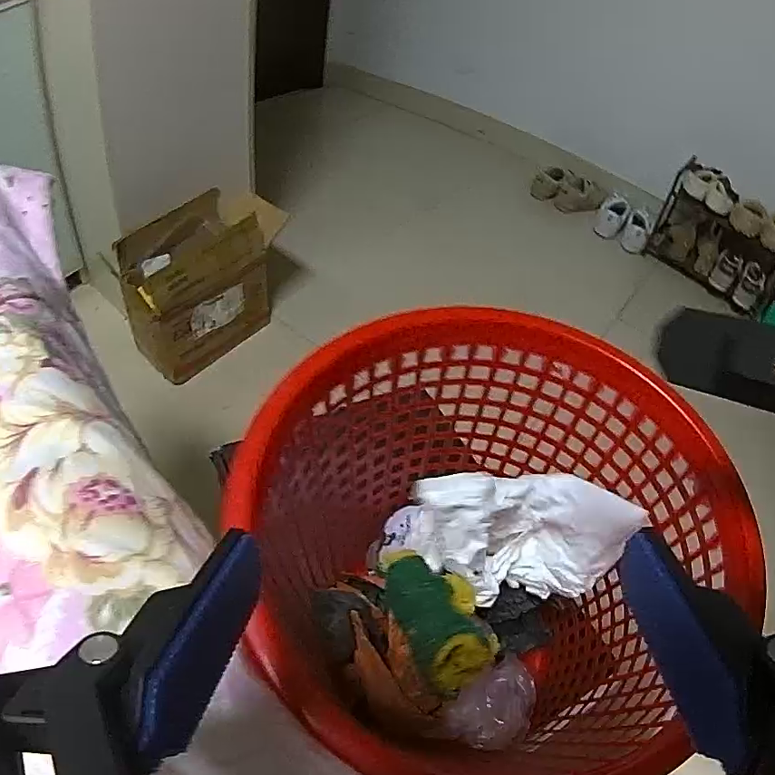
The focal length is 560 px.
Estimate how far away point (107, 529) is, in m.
0.141
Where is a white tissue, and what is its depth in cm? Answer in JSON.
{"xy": [547, 535], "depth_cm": 26.7}
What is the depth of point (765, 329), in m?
0.105
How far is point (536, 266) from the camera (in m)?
1.430
